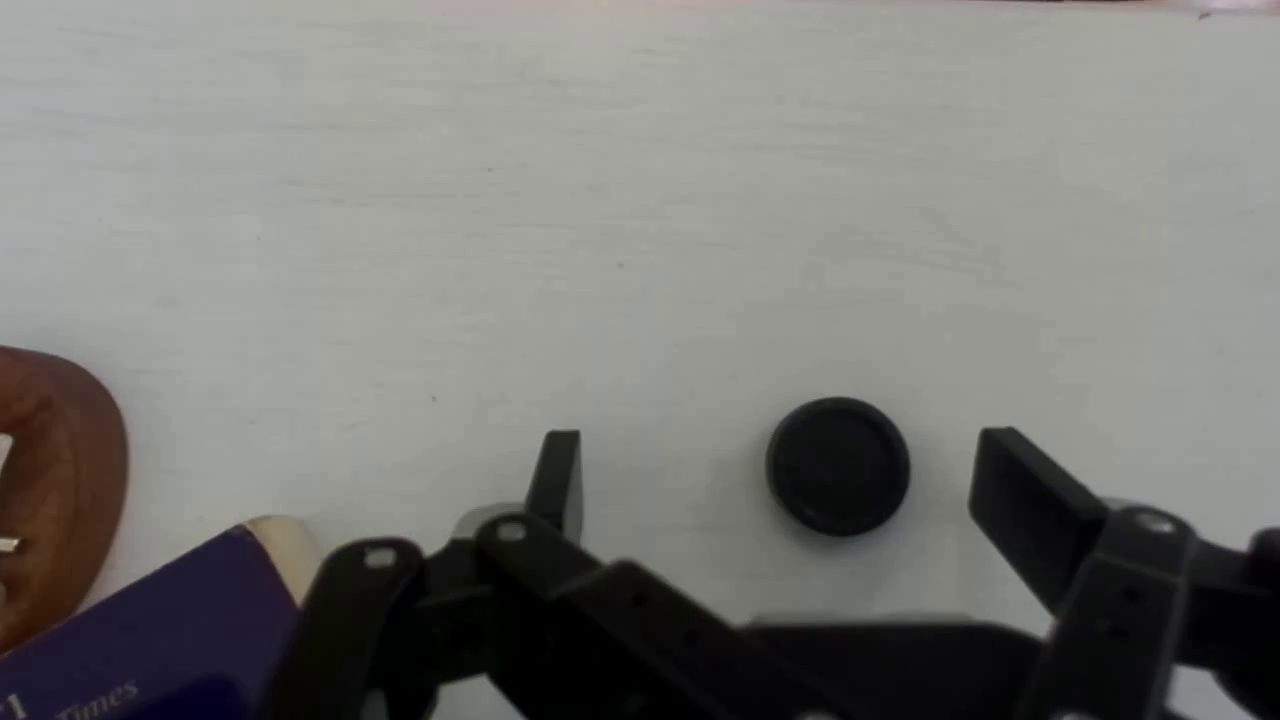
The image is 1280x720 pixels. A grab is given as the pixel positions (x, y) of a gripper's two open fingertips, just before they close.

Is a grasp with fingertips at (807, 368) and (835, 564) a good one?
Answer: Yes

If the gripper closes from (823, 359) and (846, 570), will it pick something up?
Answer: Yes

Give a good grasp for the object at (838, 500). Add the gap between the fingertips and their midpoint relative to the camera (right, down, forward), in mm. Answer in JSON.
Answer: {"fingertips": [[833, 580], [834, 350]], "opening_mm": 53, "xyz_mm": [44, 23, 169]}

